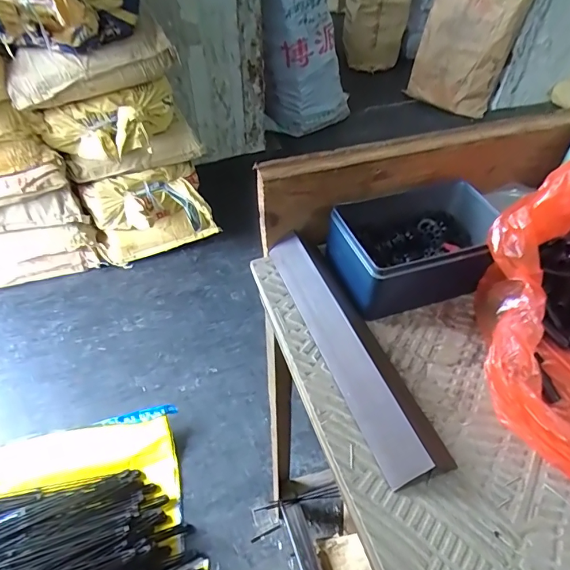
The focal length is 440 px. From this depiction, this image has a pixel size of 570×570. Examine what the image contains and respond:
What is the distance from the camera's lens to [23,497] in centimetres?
101.9

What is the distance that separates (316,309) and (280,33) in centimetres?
182.7

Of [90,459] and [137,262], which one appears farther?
[137,262]

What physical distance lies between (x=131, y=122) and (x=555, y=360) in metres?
1.18

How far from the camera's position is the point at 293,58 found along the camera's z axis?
198.6cm

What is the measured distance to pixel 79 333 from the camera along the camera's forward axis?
1.39 metres

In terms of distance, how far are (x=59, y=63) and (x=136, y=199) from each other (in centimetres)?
43.4

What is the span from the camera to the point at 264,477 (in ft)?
3.53

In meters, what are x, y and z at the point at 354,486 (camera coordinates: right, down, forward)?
(0.045, 0.132, 0.287)

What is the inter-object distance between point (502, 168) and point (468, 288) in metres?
0.16

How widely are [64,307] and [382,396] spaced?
1436 mm

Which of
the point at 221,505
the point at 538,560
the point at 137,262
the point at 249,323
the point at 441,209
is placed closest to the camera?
the point at 538,560

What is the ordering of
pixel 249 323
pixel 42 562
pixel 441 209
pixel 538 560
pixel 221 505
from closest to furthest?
pixel 538 560
pixel 441 209
pixel 42 562
pixel 221 505
pixel 249 323

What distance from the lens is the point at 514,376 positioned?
0.994 feet

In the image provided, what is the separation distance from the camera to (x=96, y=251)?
60.59 inches

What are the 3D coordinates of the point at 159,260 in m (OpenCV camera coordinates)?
(-0.460, -0.089, 1.609)

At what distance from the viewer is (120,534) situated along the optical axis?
2.848ft

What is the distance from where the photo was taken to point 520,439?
0.31 m

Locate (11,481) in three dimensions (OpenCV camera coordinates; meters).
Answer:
(-0.654, 0.468, 1.051)

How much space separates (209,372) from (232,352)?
9.2 centimetres

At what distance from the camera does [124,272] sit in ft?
5.22

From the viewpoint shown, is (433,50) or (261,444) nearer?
(261,444)

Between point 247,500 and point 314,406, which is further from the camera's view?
point 247,500
